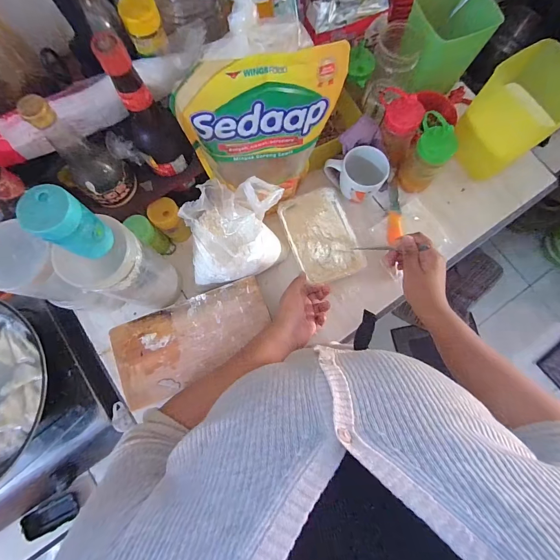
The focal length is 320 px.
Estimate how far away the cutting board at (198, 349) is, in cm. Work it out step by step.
Opposite edges: (117, 372), (269, 313)
Real size ≈ 25.7 cm
Apparent size = √((269 − 117)² + (372 − 313)²) = 163 px
Distance from the camera = focal length × real size / apparent size = 320 × 25.7 / 163 = 50.5 cm
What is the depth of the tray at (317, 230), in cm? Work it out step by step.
Opposite edges: (301, 195), (339, 279)
Real size ≈ 16.9 cm
Apparent size = √((339 − 301)² + (279 − 195)²) = 92 px
Distance from the camera = focal length × real size / apparent size = 320 × 16.9 / 92 = 58.8 cm
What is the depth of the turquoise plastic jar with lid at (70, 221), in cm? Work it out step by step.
Opposite edges: (20, 198), (114, 244)
Real size ≈ 10.5 cm
Apparent size = √((114 − 20)² + (244 − 198)²) = 105 px
Distance from the camera = focal length × real size / apparent size = 320 × 10.5 / 105 = 32.0 cm
